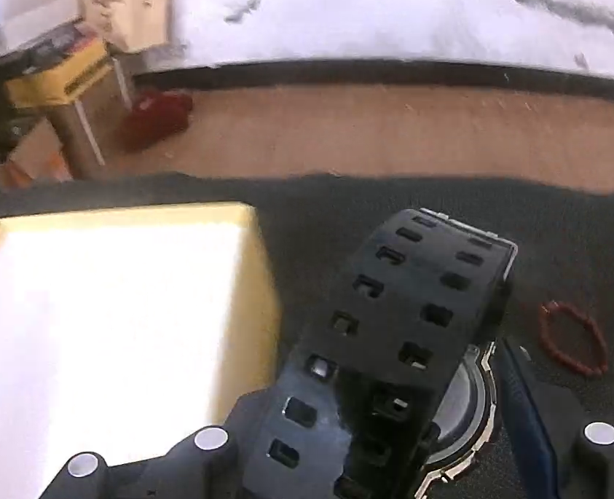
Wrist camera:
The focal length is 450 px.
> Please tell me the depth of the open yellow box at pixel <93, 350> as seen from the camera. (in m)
Estimated at 0.343 m.
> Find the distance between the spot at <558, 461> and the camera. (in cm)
Looks like 6.5 cm.
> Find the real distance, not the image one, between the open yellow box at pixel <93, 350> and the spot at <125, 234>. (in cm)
~11.1 cm
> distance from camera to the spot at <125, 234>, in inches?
It's about 12.2 in away.
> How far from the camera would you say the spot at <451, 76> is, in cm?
Its depth is about 143.6 cm.
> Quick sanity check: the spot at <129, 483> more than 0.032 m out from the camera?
yes
